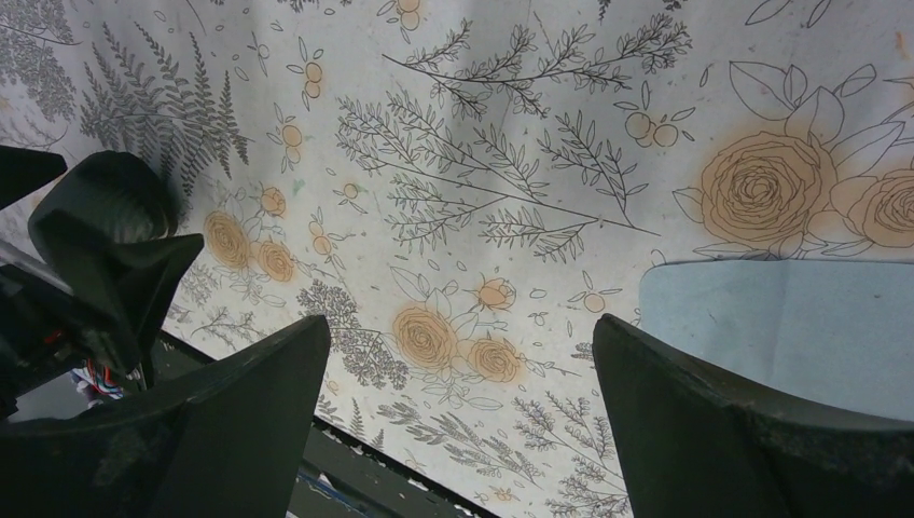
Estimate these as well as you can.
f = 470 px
The light blue cloth at (798, 324) sits thirteen centimetres from the gripper's fingertips.
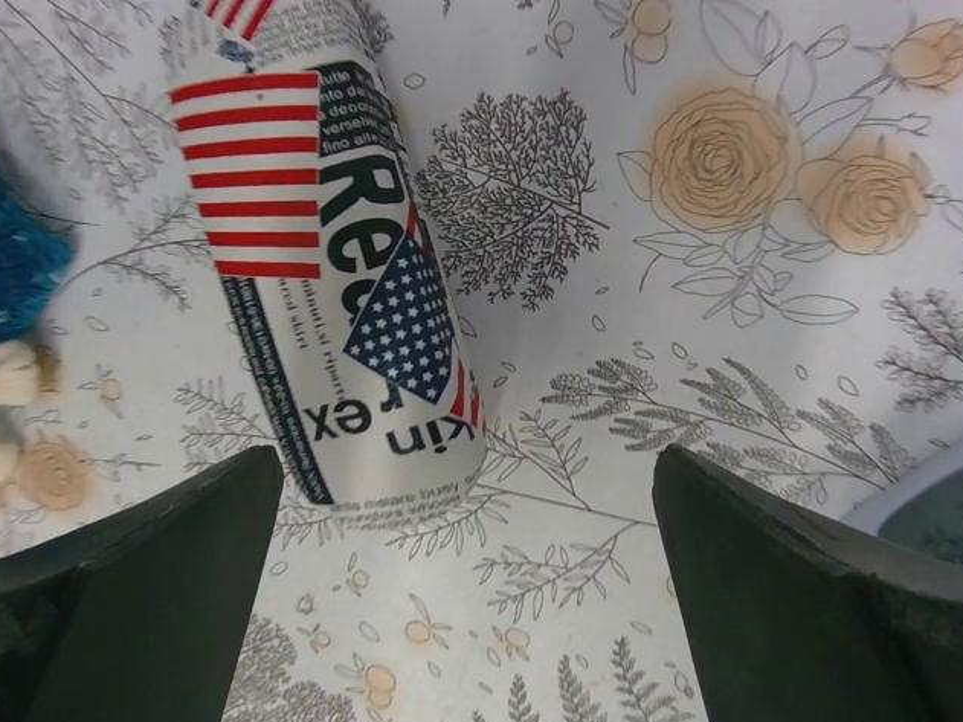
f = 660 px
The flag-print can at (333, 260) sits six centimetres from the gripper's fingertips.
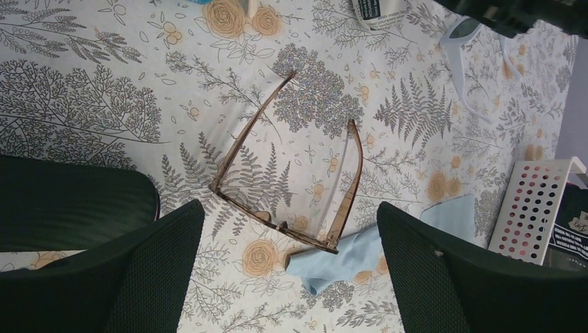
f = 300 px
The light-blue cloth at (360, 253) sits twenty-four centimetres from the gripper's fingertips.
